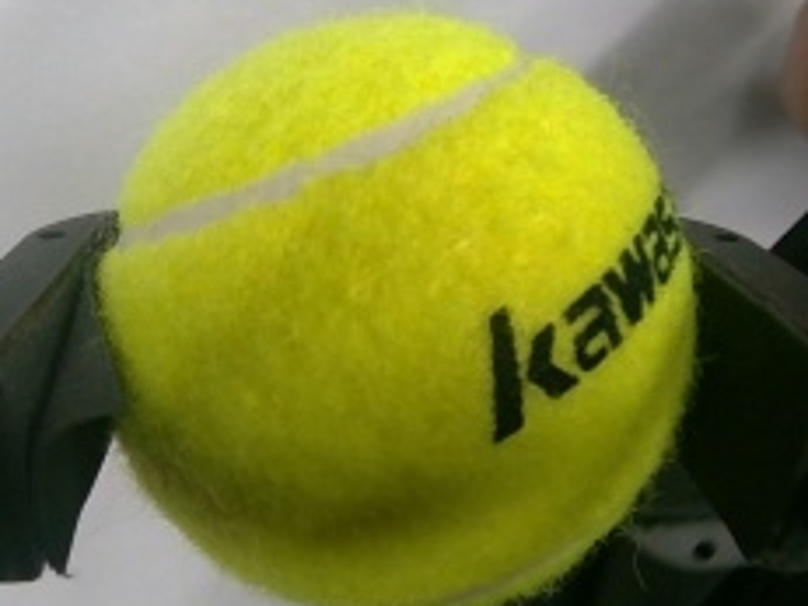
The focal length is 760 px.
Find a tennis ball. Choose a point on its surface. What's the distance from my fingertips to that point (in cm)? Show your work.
Where the fingertips would meet: pixel (380, 279), depth ≈ 10.8 cm
Tennis ball: pixel (400, 306), depth ≈ 7.3 cm
Ahead = object depth − fingertip depth = 7.3 − 10.8 = -3.5 cm
Right of the fingertips ≈ 0.0 cm
Down from the fingertips ≈ 0.4 cm
Distance = √(ahead² + right² + down²) = √((-3.5)² + 0.0² + 0.4²) = 3.5 cm
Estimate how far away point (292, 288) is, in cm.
7.5
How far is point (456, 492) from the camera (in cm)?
7.8
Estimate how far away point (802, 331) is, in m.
0.079
